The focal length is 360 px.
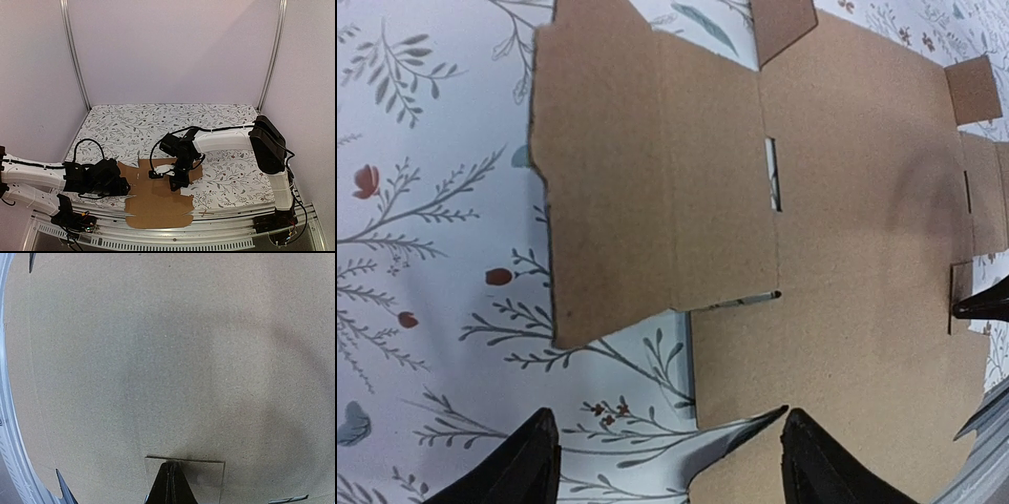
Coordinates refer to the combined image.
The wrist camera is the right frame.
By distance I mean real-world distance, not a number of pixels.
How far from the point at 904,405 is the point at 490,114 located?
0.247 meters

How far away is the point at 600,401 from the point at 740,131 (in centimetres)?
11.2

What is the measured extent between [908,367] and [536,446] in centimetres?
19.1

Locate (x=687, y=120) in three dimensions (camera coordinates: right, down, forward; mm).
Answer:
(6, -46, 124)

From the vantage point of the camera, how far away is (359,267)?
0.295 feet

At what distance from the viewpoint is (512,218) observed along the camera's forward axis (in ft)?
0.353

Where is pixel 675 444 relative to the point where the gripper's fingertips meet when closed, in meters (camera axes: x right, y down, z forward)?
(0.002, 0.023, 0.029)

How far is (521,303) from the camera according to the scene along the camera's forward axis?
0.108 meters

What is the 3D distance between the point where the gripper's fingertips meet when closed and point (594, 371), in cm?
3.5

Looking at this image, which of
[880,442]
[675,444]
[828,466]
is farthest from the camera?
[880,442]

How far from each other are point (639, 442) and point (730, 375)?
0.140 feet

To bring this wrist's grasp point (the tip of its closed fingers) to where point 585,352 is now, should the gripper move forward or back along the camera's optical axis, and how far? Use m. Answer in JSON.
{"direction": "forward", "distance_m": 0.021}

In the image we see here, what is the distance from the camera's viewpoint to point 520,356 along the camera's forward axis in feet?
0.351

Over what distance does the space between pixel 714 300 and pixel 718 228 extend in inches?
1.01

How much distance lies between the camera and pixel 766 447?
134 millimetres

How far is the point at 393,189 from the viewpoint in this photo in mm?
95

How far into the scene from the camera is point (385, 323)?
92 mm

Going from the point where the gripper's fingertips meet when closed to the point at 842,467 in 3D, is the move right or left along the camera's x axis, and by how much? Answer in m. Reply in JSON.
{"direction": "right", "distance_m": 0.037}

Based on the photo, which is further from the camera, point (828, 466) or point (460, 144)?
point (460, 144)

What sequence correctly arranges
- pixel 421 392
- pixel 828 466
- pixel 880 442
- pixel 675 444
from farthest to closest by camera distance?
1. pixel 880 442
2. pixel 675 444
3. pixel 421 392
4. pixel 828 466

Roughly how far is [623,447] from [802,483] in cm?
6.6

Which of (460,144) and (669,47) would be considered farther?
(669,47)

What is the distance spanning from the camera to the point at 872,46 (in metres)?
0.164

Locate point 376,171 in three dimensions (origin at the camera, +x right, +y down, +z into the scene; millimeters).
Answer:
(-101, -26, 92)

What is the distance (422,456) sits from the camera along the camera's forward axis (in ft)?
0.305

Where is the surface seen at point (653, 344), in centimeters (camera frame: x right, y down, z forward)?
(-0.6, 3.4, 12.1)

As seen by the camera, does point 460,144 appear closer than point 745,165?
Yes
